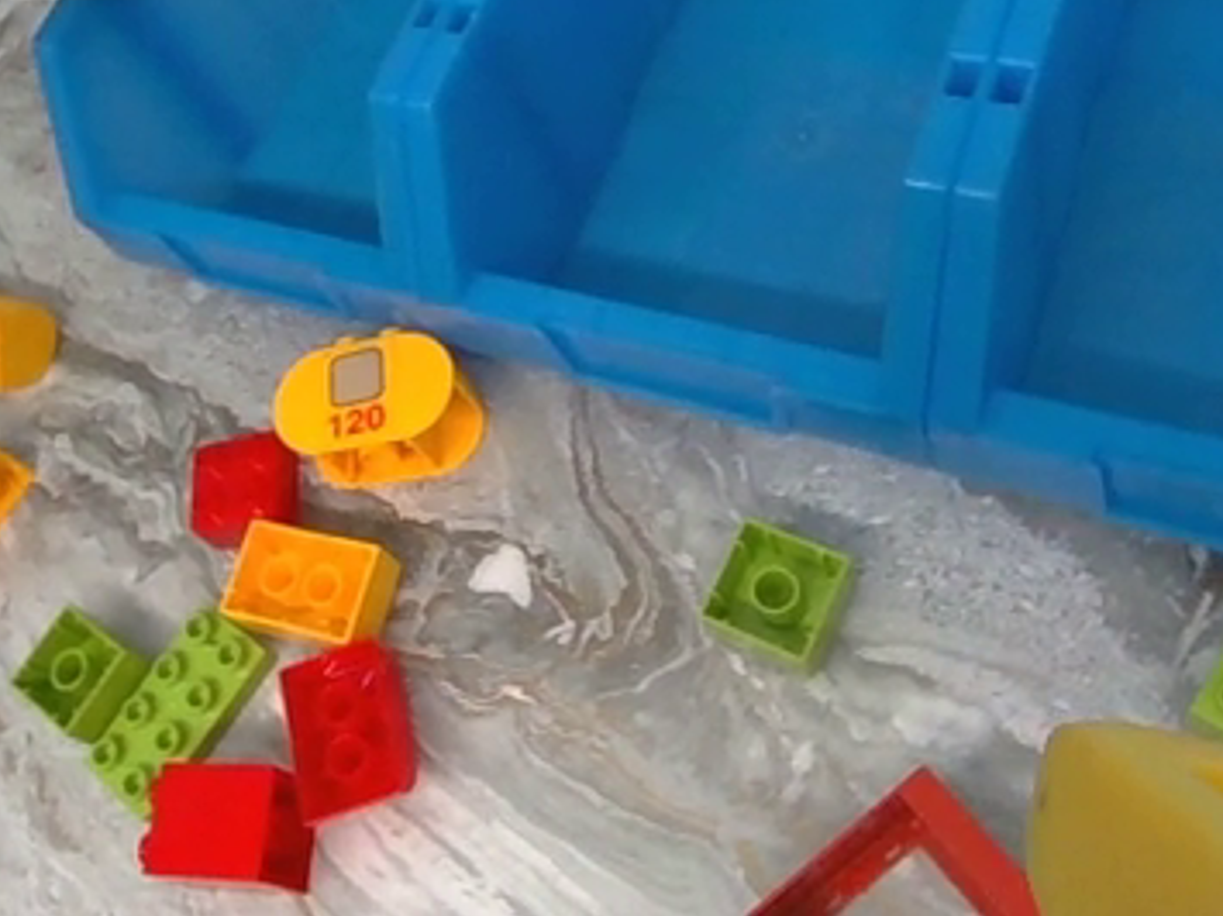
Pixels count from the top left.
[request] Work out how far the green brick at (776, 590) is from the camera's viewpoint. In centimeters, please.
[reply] Roughly 37.4 cm from the viewpoint.
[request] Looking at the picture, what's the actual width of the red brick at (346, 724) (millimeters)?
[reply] Close to 37 mm.
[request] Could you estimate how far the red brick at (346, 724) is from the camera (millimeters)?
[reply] Roughly 394 mm.
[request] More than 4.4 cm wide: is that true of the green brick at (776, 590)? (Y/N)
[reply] N
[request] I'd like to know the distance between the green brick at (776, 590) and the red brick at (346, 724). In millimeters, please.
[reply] My estimate is 130 mm.
